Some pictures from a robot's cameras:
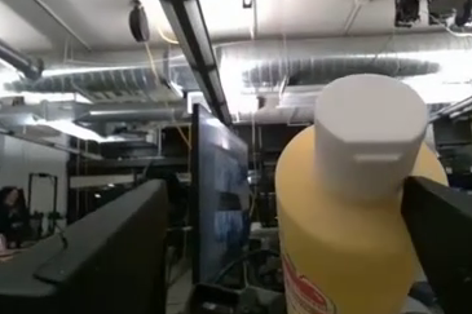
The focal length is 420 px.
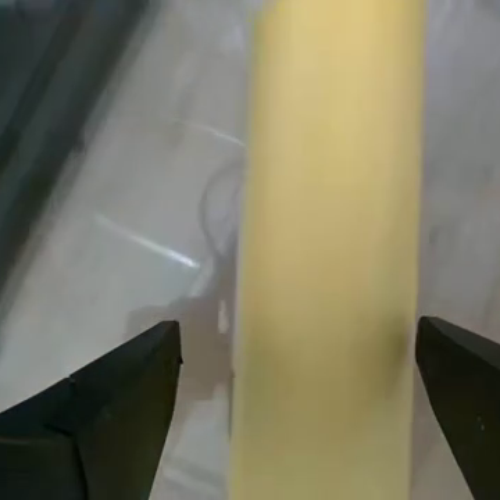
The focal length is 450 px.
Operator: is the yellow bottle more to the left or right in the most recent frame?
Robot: right
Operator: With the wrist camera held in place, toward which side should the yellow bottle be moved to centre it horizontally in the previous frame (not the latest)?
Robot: left
